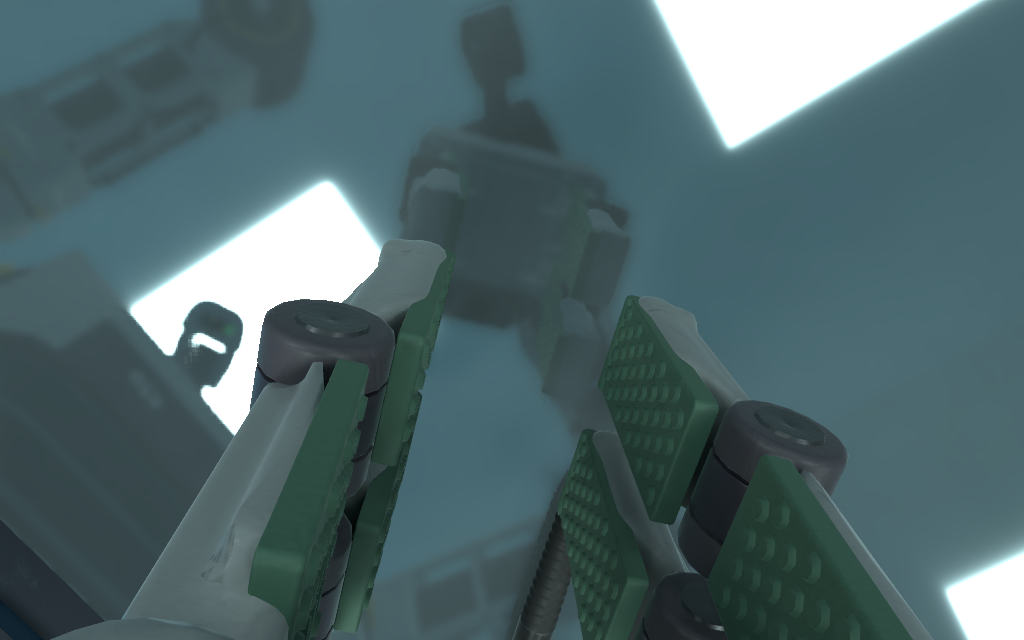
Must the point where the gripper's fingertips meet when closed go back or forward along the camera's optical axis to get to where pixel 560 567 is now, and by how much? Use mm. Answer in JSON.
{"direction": "forward", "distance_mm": 55}

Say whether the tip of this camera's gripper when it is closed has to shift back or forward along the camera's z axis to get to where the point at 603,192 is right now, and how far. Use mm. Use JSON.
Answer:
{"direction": "forward", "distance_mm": 32}

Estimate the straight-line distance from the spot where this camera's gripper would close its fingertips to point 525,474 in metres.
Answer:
0.060

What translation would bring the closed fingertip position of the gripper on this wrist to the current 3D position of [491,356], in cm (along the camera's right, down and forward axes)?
(-0.5, -1.1, 4.5)

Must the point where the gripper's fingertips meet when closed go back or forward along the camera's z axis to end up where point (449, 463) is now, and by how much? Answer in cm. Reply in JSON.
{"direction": "forward", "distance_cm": 5.4}

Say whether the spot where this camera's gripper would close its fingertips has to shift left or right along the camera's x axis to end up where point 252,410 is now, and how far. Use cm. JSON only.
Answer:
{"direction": "left", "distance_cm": 2.7}

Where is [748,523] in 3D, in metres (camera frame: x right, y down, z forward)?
(0.028, 0.024, 0.085)

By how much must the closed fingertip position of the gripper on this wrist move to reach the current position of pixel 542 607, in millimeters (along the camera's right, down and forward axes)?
(8, 55, 59)

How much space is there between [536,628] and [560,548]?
0.026 m

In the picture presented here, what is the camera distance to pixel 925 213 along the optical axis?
0.163m

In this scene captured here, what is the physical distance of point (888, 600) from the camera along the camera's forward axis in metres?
0.063

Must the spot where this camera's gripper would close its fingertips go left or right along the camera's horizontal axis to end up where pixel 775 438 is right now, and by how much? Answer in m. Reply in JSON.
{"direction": "right", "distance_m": 0.033}

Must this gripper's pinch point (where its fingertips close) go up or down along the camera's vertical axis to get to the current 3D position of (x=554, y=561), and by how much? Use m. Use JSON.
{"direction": "down", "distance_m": 0.042}

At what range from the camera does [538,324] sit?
0.170 m

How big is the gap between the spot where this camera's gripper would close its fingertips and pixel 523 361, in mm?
46

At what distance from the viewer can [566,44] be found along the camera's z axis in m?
0.149

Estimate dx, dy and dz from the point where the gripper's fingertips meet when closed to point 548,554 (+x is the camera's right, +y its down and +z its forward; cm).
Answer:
(0.9, 4.0, 5.6)

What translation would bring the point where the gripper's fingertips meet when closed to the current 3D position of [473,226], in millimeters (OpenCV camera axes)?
(-9, -41, 34)
